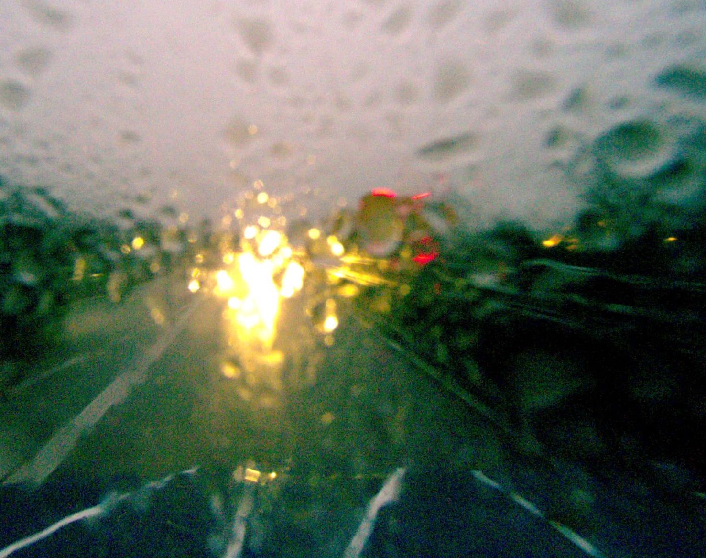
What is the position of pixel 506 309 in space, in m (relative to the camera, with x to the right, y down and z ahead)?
(2.11, 0.41, 7.06)

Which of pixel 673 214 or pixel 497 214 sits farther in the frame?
pixel 673 214

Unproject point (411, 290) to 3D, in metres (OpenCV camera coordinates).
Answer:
(1.08, 0.22, 9.56)

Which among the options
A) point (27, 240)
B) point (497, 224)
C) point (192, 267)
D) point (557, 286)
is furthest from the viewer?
point (497, 224)

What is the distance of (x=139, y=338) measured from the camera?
7728mm

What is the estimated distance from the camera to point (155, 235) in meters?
64.3

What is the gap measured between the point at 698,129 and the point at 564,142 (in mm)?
10003

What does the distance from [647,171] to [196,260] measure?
4412 cm

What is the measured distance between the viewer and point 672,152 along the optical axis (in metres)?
53.3

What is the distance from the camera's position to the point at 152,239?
211 ft

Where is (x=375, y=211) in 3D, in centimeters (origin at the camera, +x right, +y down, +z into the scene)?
(89, -338, 2198)

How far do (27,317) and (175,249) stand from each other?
61987 millimetres

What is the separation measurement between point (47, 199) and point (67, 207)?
10.7ft

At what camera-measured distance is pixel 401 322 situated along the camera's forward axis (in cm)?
869

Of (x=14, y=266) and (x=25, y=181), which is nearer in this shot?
(x=14, y=266)

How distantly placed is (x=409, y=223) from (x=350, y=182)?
10.5ft

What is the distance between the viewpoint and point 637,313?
418 cm

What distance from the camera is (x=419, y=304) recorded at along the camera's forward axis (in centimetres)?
826

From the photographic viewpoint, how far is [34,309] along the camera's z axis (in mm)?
6767

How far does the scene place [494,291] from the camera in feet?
20.6

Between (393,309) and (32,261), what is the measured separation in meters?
17.4

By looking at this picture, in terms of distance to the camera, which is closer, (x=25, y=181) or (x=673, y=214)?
(x=25, y=181)

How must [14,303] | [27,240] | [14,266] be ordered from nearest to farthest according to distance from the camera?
[14,303] → [14,266] → [27,240]
